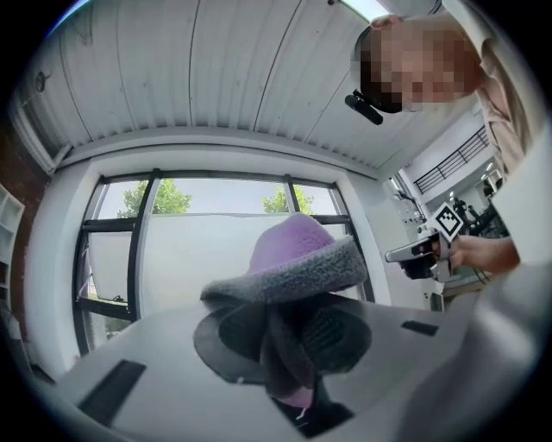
The z-distance from the camera to the surface at (239, 145) is 4 feet.
The vector from the surface at (239, 145) to the surface at (203, 176) has a length of 2 feet.
The estimated distance from the surface at (243, 264) to the surface at (247, 233) is 1 foot.
Measured from the camera, the surface at (179, 150) is 4 feet away.
Checking the surface at (366, 231) against the surface at (247, 233), the farther from the camera turns out to be the surface at (366, 231).
The depth of the surface at (228, 257) is 4 feet.
Looking through the camera, the surface at (243, 264) is about 4 feet away.
The surface at (203, 176) sits 5 feet from the camera.
